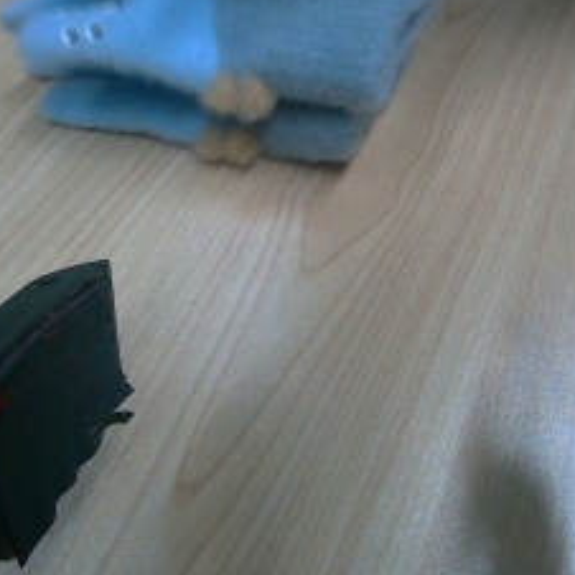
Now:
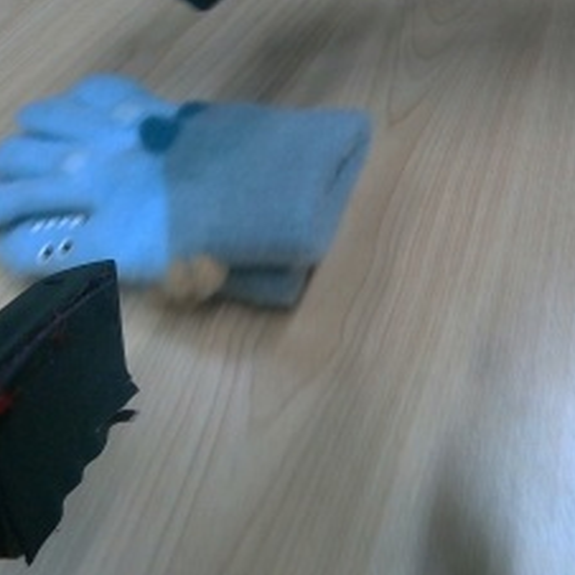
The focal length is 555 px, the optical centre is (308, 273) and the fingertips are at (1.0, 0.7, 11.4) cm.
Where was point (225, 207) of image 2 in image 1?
[285, 32]
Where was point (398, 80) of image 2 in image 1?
out of view
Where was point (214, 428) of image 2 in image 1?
[264, 271]
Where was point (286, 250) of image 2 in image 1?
[347, 91]
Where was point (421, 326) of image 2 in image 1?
[478, 195]
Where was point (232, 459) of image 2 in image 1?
[283, 294]
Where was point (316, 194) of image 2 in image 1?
[387, 40]
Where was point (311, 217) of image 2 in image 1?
[379, 61]
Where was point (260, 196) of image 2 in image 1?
[325, 29]
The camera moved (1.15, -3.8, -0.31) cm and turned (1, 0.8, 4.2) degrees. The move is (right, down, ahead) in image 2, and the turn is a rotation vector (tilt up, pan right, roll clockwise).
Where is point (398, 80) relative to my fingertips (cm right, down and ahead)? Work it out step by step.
In image 1: out of view, so can't triangulate
Depth ≈ 23.1 cm
Right of the camera = (x - centre x) · depth / focal length = (398 - 308) · 23.1 / 555 = 3.7 cm
Down from the camera = (y - centre y) · depth / focal length = (80 - 273) · 23.1 / 555 = -8.0 cm
From the fingertips = (right, down, depth) - fingertips = (3.7, -8.0, 23.1) - (1.0, 0.7, 11.4) = (2.7, -8.7, 11.7) cm
Between the fingers? no
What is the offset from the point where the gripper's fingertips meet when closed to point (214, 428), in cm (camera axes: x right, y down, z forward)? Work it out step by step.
In image 1: (264, 271)
Lens distortion: small
Corrected for the turn = (264, 271) rotated by (-1, -0.8, -4.2) degrees = (257, 284)
Parallax in y = 284 - 428 = -144 px
Pixels from centre = 284 - 273 = 11 px
Depth = (focal length · move down - pixels from centre · move ahead) / parallax = (555 · (-3.8) - 11 · (-0.31)) / (-144) = (-2109 - (-3.41)) / (-144) = -2105.59 / (-144) = 14.6 cm
Right of the camera = (x - centre x) · depth / focal length = (214 - 308) · 14.6 / 555 = -2.5 cm
Down from the camera = (y - centre y) · depth / focal length = (428 - 273) · 14.6 / 555 = 4.1 cm
From the fingertips = (right, down, depth) - fingertips = (-2.5, 4.1, 14.6) - (1.0, 0.7, 11.4) = (-3.5, 3.4, 3.2) cm
Between the fingers? no
